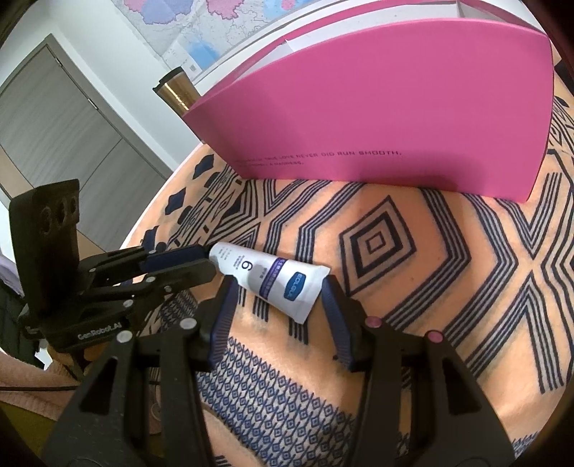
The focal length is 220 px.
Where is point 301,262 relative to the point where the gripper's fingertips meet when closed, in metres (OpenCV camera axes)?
(0.013, -0.014, 0.008)

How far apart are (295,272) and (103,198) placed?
4.622ft

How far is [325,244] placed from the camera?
0.471 feet

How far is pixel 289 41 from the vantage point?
267 mm

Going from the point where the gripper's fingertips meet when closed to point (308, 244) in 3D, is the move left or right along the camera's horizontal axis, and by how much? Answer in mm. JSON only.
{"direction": "right", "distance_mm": 19}

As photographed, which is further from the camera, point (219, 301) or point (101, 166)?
point (101, 166)

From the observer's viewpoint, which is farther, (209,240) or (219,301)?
(209,240)

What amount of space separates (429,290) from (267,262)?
99 mm

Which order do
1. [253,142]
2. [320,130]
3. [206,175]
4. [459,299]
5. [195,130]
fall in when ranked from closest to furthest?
[459,299] → [320,130] → [253,142] → [195,130] → [206,175]

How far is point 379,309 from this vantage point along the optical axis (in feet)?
0.327

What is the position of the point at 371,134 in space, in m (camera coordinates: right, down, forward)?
(0.054, -0.053, 0.112)

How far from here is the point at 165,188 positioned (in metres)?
0.435

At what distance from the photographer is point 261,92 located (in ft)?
0.402

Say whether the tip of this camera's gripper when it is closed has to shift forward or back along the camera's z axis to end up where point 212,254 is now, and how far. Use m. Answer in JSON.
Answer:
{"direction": "forward", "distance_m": 0.041}

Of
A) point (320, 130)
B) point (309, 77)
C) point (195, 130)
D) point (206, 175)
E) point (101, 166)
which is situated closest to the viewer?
point (309, 77)

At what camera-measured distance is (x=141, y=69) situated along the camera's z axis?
0.582 metres

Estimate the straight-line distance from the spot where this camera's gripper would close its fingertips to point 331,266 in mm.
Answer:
34

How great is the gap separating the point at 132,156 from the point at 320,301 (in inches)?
56.79

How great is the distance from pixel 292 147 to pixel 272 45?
0.237 metres

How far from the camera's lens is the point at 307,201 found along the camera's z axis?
17.7 centimetres

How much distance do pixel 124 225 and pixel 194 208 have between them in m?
1.209

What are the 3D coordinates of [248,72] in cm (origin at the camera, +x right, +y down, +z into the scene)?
(-4.1, -20.4, 24.1)

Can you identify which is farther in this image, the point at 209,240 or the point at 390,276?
the point at 209,240

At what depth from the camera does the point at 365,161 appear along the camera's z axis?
0.135 metres

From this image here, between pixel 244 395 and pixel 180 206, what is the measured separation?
288 millimetres

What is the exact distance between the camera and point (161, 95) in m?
0.374

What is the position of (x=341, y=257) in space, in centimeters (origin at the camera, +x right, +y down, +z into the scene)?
(3.9, 1.9, 13.1)
